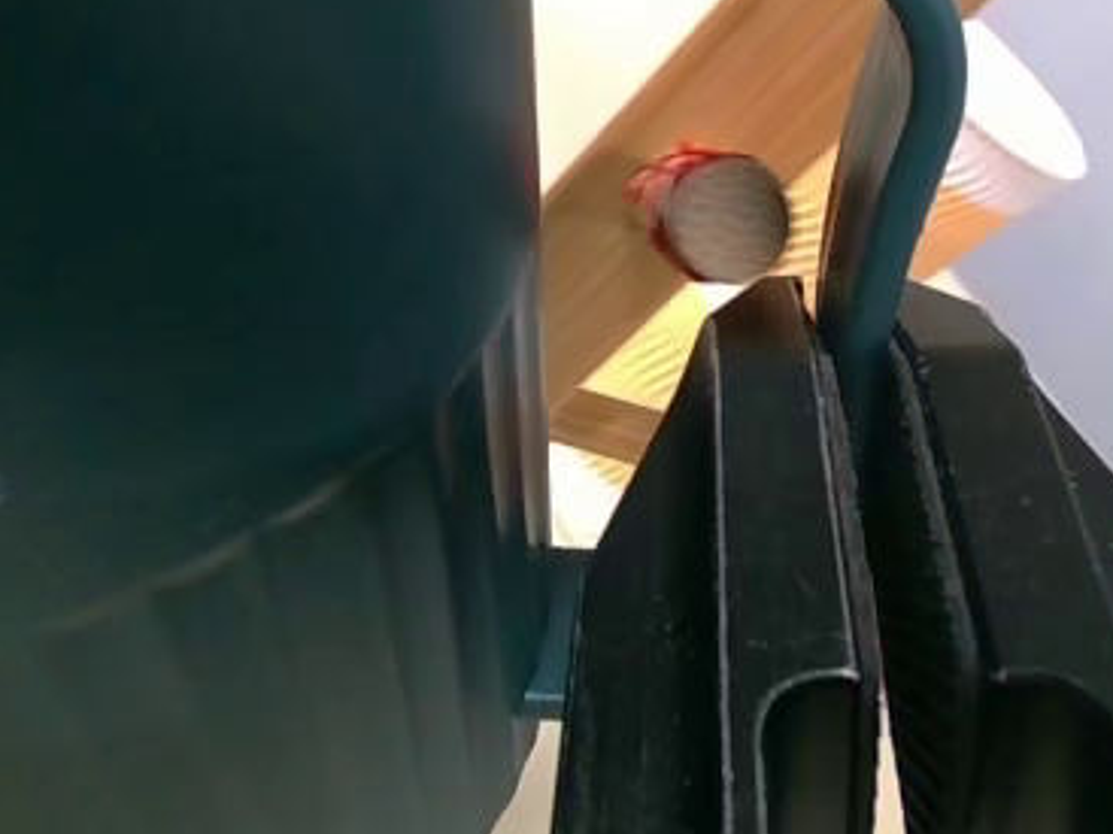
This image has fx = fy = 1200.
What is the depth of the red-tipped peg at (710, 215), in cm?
15.9
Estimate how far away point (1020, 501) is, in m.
0.067
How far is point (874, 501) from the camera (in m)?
0.078
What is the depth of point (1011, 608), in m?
0.062
